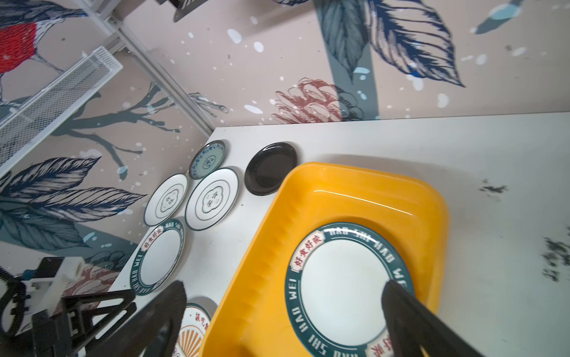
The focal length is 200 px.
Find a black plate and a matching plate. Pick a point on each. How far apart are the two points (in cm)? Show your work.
Black plate: pixel (274, 161), depth: about 52.6 cm
Matching plate: pixel (345, 262), depth: about 30.6 cm
Offset in the image plane: about 19.9 cm
Depth offset = 52.6 - 30.6 = 22.0 cm
Total distance = sqrt(offset in the image plane^2 + depth offset^2) = sqrt(19.9^2 + 22.0^2) = 29.7 cm
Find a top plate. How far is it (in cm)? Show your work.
Location: (206, 161)
Opposite edges: (189, 175), (224, 145)
Apparent span = sqrt((224 - 189)^2 + (175 - 145)^2) = 46 px
Actual span: about 15.0 cm
Distance from the camera = focal length * actual span / apparent span = 200 * 15.0 / 46 = 65.2 cm
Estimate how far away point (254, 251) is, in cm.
33.8
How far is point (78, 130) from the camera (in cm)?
53.2
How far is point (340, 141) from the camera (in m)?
0.467
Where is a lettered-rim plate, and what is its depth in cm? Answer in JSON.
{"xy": [317, 344], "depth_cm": 26.9}
